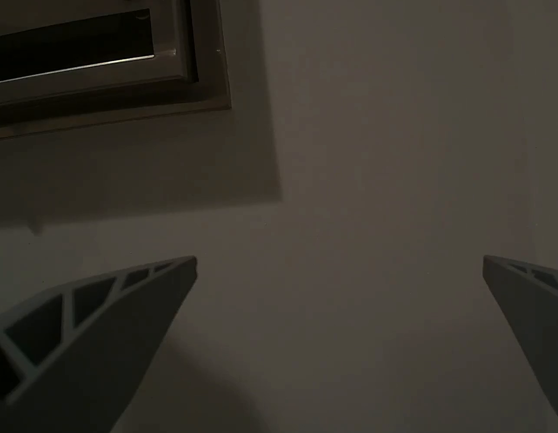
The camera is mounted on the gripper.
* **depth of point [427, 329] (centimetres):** 35.9
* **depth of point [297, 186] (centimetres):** 35.9
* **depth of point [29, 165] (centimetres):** 39.0
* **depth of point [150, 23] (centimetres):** 29.4
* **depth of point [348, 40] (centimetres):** 33.7
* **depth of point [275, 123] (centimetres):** 35.5
